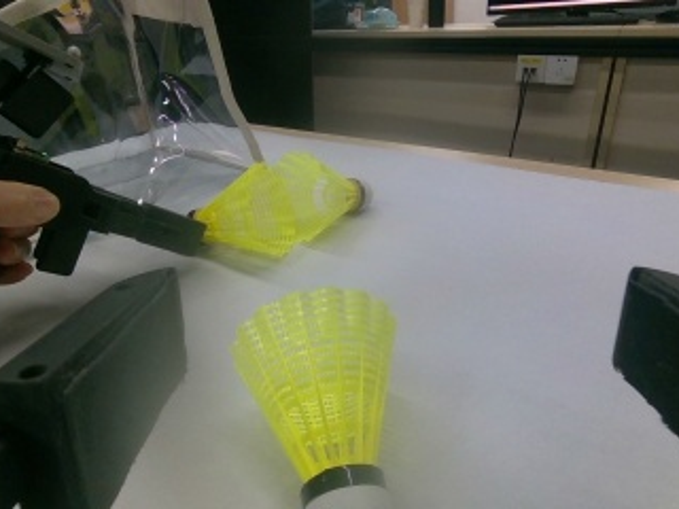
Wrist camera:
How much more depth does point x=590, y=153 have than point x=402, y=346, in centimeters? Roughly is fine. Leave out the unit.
121
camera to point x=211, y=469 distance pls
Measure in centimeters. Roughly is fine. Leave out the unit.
17
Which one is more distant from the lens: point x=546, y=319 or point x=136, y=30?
point x=136, y=30
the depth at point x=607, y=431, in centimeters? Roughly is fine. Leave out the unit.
17
